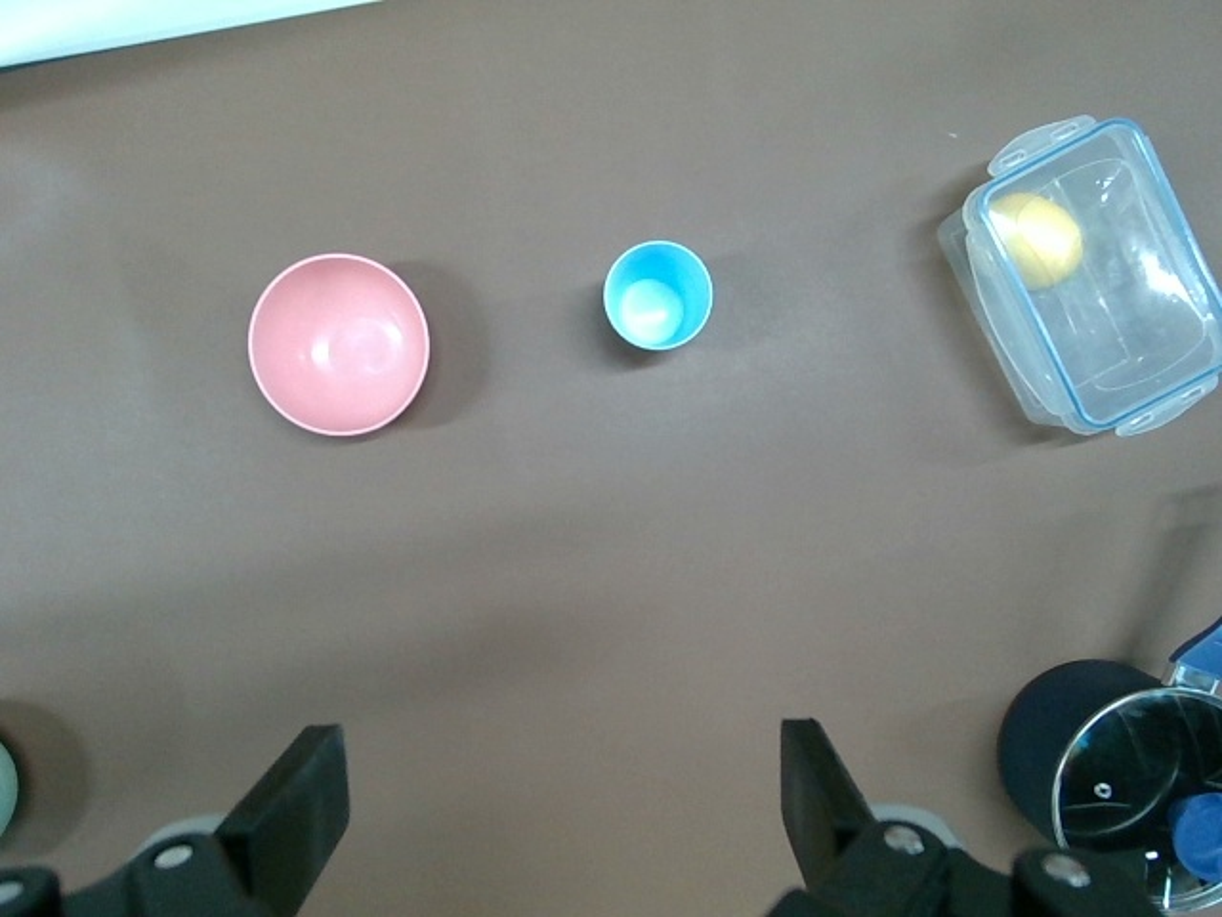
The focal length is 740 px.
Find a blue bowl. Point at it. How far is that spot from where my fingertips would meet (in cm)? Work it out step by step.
Where the fingertips would meet: at (566, 730), depth ~ 16.4 cm
Blue bowl: at (659, 287), depth ~ 59.0 cm
Ahead = object depth - fingertip depth = 59.0 - 16.4 = 42.6 cm
Right of the fingertips ~ 4.6 cm
Down from the fingertips ~ -19.8 cm
Distance = sqrt(ahead**2 + right**2 + down**2) = sqrt(42.6**2 + 4.6**2 + (-19.8)**2) = 47.2 cm
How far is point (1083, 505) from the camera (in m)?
0.609
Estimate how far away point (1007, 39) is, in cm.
58.5
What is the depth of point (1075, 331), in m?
0.559
